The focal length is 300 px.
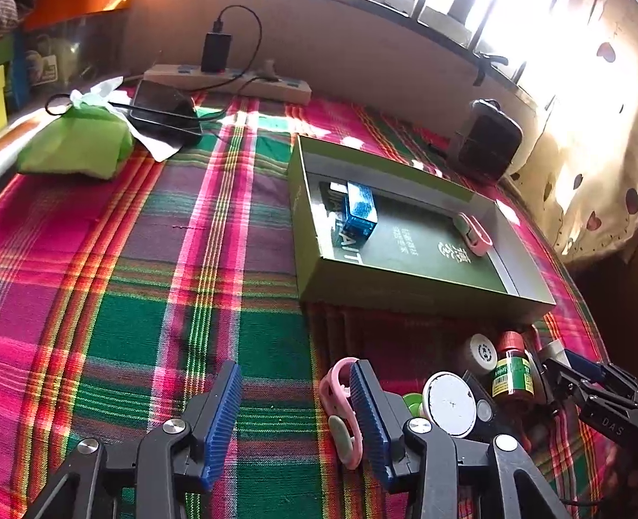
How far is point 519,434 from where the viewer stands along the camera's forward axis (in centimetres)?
15.0

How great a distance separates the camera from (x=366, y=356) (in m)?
0.157

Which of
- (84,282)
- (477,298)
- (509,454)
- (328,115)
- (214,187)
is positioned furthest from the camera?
(328,115)

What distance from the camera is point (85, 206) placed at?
16.2 centimetres

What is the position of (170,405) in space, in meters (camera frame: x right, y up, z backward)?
(-0.064, -0.062, -0.107)

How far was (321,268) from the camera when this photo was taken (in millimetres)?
147

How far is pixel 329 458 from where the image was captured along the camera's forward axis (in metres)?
0.113

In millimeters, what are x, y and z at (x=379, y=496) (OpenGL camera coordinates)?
(31, -108, -105)

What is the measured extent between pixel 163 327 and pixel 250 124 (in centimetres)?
26.4

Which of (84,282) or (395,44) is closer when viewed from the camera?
(84,282)

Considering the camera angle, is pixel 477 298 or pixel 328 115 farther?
pixel 328 115

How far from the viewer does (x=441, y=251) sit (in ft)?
0.829

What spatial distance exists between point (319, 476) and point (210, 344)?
0.080 meters

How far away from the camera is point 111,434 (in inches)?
3.43

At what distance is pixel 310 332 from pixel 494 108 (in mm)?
469

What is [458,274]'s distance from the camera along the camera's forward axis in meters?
0.240

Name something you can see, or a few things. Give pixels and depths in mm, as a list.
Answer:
- pink clip (338, 408): 120 mm
- green bag (76, 143): 152 mm
- white disc (449, 404): 116 mm

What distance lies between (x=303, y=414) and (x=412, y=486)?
7.5 cm
